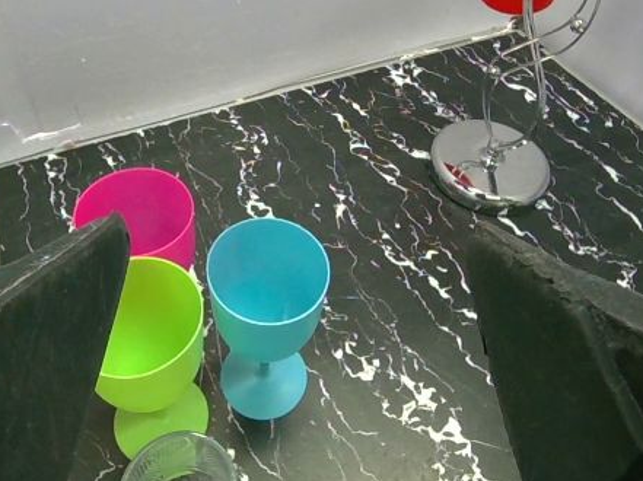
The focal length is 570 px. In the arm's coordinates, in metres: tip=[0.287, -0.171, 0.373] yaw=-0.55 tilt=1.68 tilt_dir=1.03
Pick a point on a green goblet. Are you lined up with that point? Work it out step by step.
Green goblet: pixel (149, 343)
Where the gripper would land if lowered straight down: below the image
Error right in the image ~ -0.083 m
Error up in the image ~ 0.105 m
Image right, in the arm's axes = (cos(yaw), sin(yaw)) = (cos(-0.55), sin(-0.55)) = (0.853, -0.523)
Image up, in the arm's axes = (-sin(yaw), cos(yaw)) = (0.523, 0.853)
Move = error right * image right + error up * image up = -0.083 * (0.853, -0.523) + 0.105 * (0.523, 0.853) = (-0.016, 0.133) m
New position = tip + move = (0.287, -0.171) + (-0.016, 0.133) = (0.271, -0.038) m
Distance to move = sqrt((-0.016)**2 + 0.133**2) = 0.134 m
Lined up (within 0.02 m)? 0.134 >= 0.02, so no
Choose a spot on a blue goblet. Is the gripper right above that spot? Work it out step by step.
Blue goblet: pixel (267, 300)
Where the gripper would land if lowered straight down: below the image
Error right in the image ~ -0.002 m
Error up in the image ~ 0.153 m
Image right, in the arm's axes = (cos(yaw), sin(yaw)) = (cos(-0.55), sin(-0.55)) = (0.853, -0.523)
Image up, in the arm's axes = (-sin(yaw), cos(yaw)) = (0.523, 0.853)
Move = error right * image right + error up * image up = -0.002 * (0.853, -0.523) + 0.153 * (0.523, 0.853) = (0.078, 0.132) m
New position = tip + move = (0.287, -0.171) + (0.078, 0.132) = (0.365, -0.039) m
Distance to move = sqrt(0.078**2 + 0.132**2) = 0.153 m
Lined up (within 0.02 m)? 0.153 >= 0.02, so no
